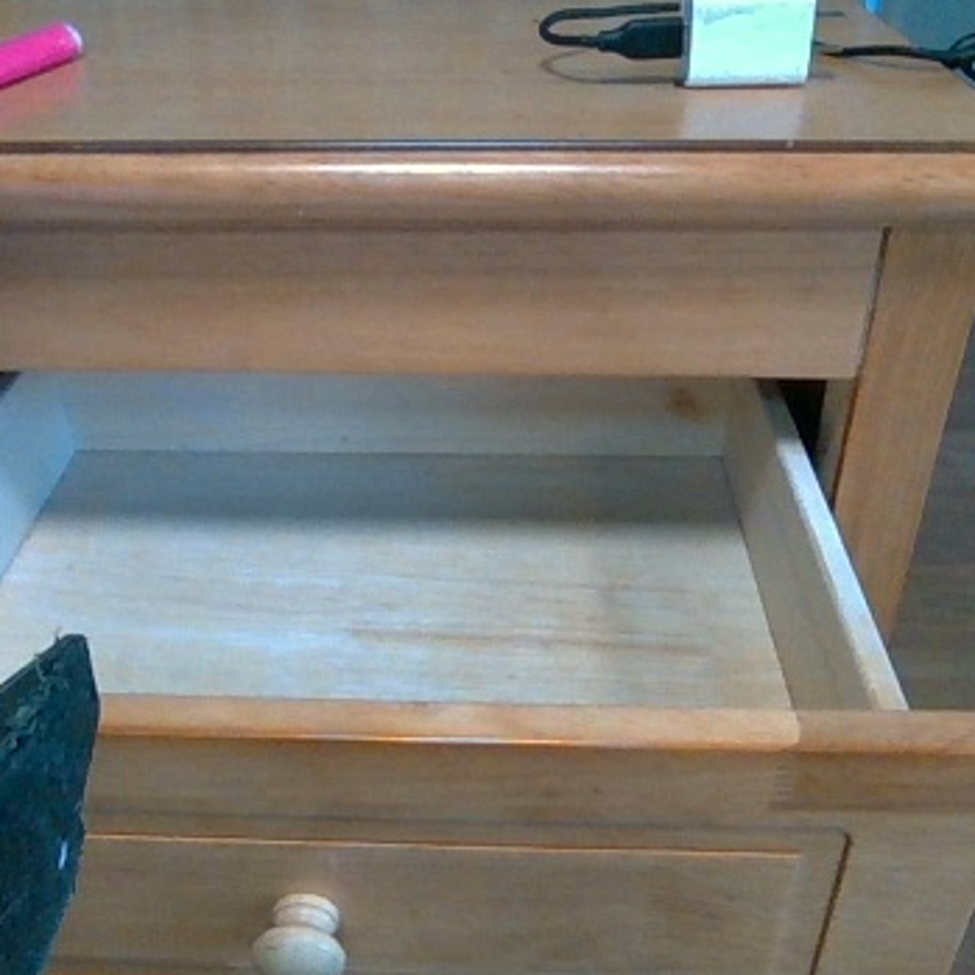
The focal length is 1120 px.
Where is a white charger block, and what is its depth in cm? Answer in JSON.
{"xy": [750, 26], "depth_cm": 41.4}
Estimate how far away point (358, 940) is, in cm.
32.2
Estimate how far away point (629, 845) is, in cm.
29.6
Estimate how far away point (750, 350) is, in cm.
41.0
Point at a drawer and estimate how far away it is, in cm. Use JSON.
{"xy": [507, 669], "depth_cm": 44.4}
